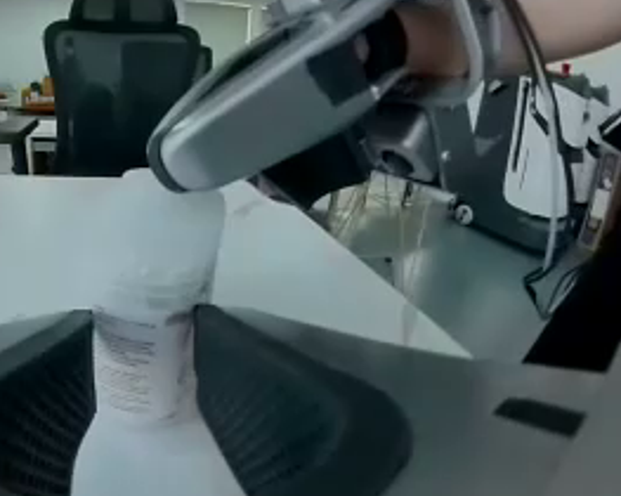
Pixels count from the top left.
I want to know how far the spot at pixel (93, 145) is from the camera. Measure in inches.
It's about 35.0 inches away.
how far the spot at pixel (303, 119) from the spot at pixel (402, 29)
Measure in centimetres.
6.2 centimetres or so.
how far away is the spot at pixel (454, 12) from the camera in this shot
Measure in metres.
It's 0.128 metres away.
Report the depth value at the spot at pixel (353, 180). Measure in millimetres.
The camera is 204 millimetres from the spot at pixel (353, 180).
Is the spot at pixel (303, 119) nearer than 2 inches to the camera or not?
no
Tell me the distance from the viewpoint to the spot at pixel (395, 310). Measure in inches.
9.6 inches.
